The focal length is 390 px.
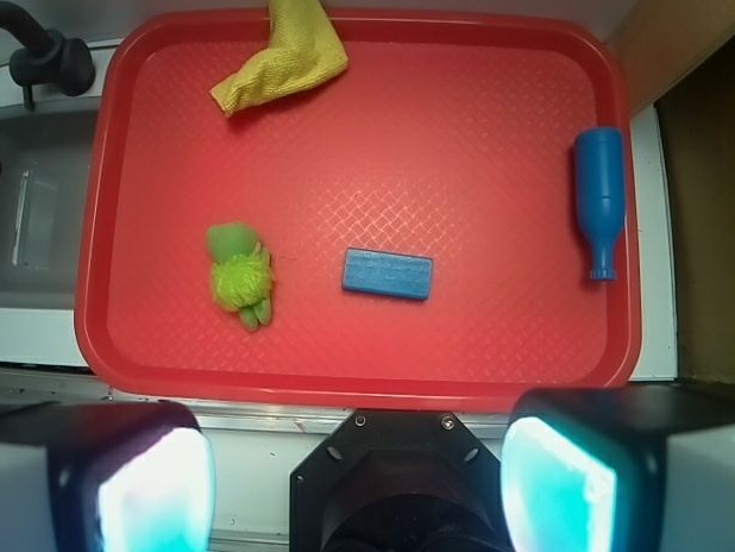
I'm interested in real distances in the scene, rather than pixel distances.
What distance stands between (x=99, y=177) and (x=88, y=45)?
150 mm

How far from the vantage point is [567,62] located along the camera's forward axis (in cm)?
33.1

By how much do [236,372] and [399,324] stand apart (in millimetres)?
129

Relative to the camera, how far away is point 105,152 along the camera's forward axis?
29.7cm

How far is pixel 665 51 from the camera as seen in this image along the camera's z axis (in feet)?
0.89

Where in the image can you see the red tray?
(483, 126)

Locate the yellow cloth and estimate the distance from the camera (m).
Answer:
(282,56), 0.297 m

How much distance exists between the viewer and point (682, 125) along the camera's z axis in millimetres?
307

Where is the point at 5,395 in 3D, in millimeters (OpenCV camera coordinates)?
(-308, 102, 291)

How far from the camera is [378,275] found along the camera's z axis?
293 mm

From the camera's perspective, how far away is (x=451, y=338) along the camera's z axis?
30.0 centimetres

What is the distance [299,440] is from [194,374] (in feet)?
0.31

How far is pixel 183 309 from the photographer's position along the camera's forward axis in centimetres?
29.3

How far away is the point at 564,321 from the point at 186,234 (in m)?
0.30

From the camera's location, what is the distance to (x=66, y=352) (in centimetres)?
29.8

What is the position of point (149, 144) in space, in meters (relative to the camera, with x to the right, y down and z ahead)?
(-0.179, -0.109, 0.309)
